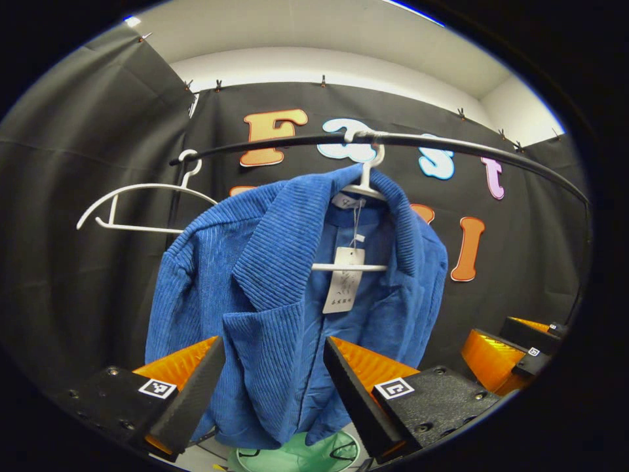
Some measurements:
Checking: how far is the surface at <331, 185> from my camera right now?
I'd estimate 0.173 m.
Determine whether the surface at <304, 131> is positioned at a distance of less than 1.6 m from the camera. (Y/N)
Y.
Camera distance of the surface at <145, 305>?
About 0.572 m from the camera.
Does the surface at <164, 107> lie farther from the camera than the surface at <378, 383>? (Y/N)
Y.
